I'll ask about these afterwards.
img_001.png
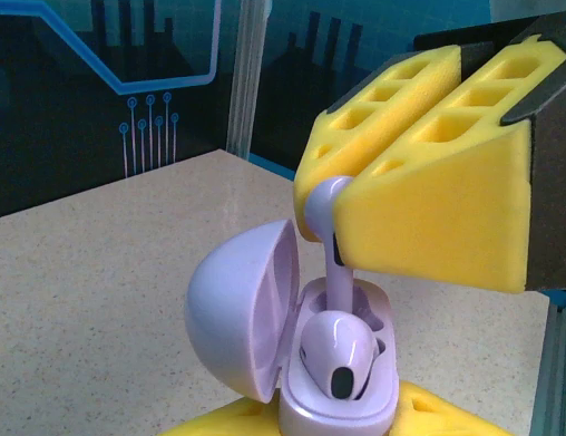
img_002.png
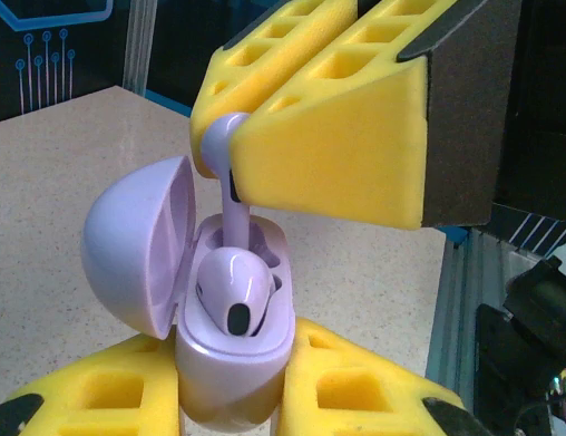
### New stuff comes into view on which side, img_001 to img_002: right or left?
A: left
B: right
B

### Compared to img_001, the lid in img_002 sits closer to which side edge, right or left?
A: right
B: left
B

